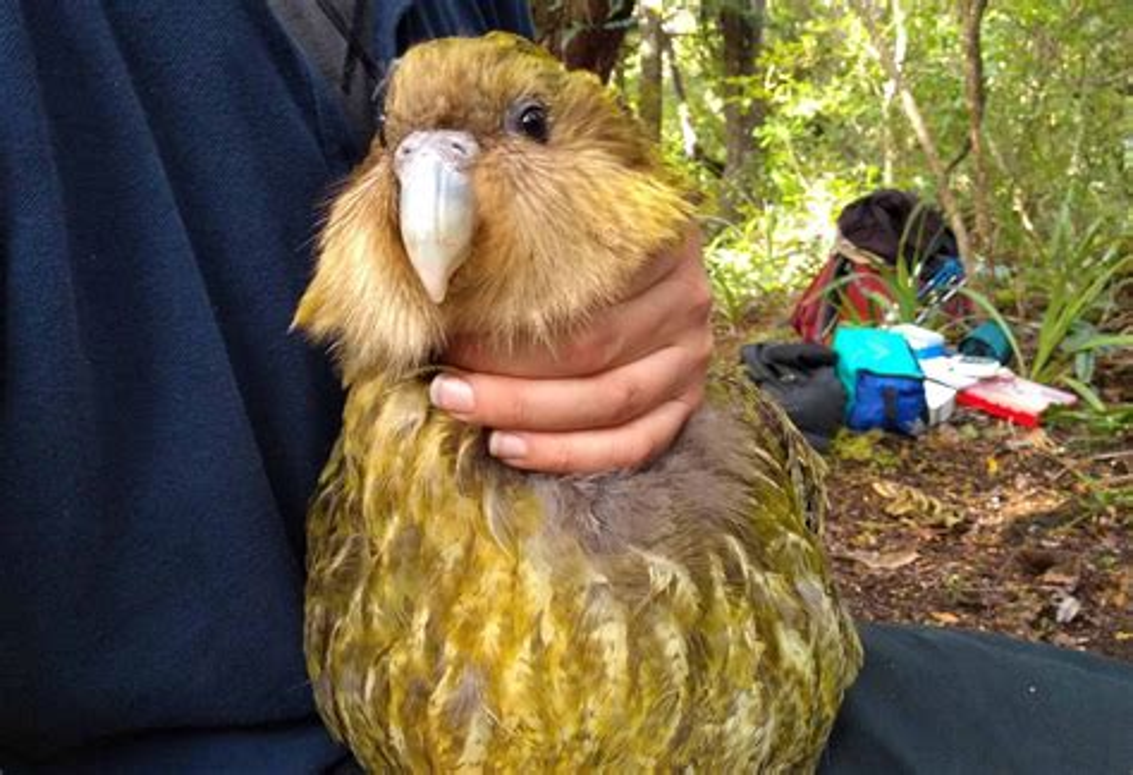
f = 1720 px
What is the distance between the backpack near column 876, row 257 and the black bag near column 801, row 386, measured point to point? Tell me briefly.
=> ~2.8 feet
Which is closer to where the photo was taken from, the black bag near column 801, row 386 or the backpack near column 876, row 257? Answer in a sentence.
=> The nearer one is the black bag.
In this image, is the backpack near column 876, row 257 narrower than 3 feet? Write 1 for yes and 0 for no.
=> 1
